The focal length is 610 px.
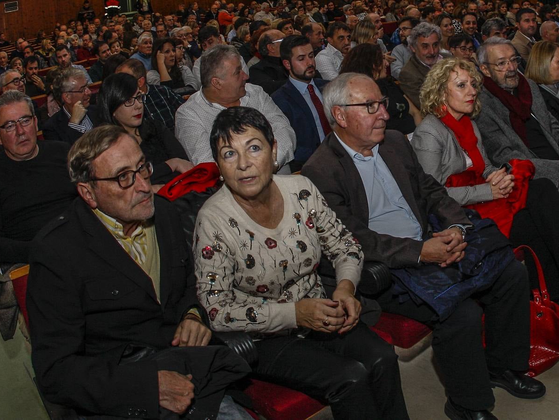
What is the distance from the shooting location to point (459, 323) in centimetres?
209

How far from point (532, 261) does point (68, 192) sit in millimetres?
2126

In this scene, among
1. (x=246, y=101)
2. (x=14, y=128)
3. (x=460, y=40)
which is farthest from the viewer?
(x=460, y=40)

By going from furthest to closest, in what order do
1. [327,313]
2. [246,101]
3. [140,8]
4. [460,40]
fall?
[140,8] > [460,40] > [246,101] > [327,313]

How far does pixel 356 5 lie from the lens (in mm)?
10293

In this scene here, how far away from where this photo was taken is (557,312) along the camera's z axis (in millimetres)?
2375

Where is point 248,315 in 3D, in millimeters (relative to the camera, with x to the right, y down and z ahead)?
(-91, 316, 1842)

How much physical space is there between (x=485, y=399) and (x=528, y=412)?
9.2 inches

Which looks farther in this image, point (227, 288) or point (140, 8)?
point (140, 8)

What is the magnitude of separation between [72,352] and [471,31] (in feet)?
22.7

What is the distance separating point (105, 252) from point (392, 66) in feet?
16.2

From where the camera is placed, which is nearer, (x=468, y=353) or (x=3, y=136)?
(x=468, y=353)

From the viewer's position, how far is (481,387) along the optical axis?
2.11 meters

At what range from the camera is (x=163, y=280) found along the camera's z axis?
187 centimetres

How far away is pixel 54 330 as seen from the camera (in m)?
1.64

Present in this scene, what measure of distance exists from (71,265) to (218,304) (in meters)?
0.44

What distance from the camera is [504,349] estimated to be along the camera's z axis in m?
2.29

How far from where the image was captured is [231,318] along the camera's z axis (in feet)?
6.05

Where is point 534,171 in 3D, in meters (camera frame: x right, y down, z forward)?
(1.13, -0.17, 2.68)

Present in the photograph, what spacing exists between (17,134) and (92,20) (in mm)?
16992

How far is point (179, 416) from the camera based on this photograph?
1.66 m

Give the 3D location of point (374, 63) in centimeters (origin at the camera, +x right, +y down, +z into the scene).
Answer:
(61, -94, 390)
